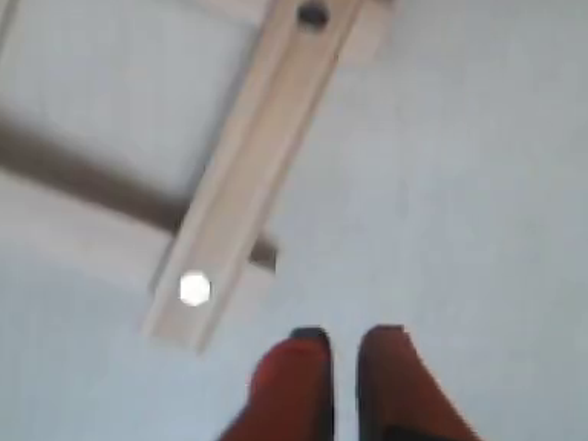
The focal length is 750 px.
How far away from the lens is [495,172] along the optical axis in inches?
7.23

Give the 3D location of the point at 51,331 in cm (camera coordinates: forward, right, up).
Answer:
(20.0, -6.2, -2.8)

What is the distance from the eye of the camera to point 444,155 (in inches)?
7.20

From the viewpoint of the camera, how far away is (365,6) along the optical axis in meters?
0.17

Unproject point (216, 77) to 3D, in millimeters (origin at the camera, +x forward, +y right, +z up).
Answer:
(179, -18, 34)

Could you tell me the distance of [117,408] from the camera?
0.673ft

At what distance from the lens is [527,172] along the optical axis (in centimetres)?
18.3

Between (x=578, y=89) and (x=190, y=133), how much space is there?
0.309 ft

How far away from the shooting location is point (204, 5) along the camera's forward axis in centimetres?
17.2

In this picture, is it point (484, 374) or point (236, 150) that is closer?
point (236, 150)

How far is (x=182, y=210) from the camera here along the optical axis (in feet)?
0.62

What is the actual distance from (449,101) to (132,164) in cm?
7.8

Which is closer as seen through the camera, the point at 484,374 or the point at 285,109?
the point at 285,109

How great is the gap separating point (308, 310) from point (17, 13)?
3.91 inches

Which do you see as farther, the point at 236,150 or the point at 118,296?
the point at 118,296

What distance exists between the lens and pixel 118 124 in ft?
0.60

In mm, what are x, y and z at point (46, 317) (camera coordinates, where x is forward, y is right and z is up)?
(199, -63, -24)

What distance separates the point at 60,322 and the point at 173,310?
33 mm

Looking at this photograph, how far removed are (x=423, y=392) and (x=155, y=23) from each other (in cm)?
11.6

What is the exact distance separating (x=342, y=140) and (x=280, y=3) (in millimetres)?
38

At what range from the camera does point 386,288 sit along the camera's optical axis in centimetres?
19.3
